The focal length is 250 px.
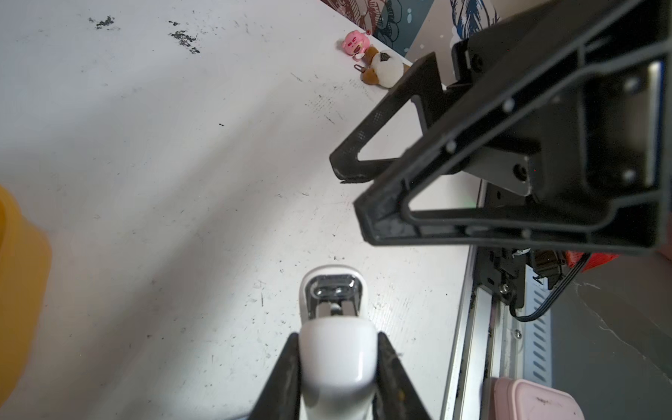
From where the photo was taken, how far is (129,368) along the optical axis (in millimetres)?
202

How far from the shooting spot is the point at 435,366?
274 mm

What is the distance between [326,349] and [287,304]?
0.19m

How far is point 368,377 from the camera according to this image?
0.07m

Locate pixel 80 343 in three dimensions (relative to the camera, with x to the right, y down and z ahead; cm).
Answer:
(-19.7, 9.5, 19.9)

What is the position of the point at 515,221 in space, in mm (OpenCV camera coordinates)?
(52, 3, 73)

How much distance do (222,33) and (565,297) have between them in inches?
24.55

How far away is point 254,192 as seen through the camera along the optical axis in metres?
0.29

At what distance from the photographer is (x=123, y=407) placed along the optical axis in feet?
0.63

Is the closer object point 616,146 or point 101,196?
point 616,146

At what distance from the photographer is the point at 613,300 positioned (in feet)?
1.28

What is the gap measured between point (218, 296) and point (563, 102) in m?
0.26

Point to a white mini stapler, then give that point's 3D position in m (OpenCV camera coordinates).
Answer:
(334, 354), at (0.000, 0.038, 0.073)

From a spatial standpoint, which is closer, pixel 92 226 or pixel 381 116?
pixel 381 116

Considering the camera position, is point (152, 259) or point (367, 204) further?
point (152, 259)

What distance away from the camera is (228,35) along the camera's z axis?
1.237 feet

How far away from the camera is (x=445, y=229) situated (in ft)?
0.26

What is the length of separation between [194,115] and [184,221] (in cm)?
13.2
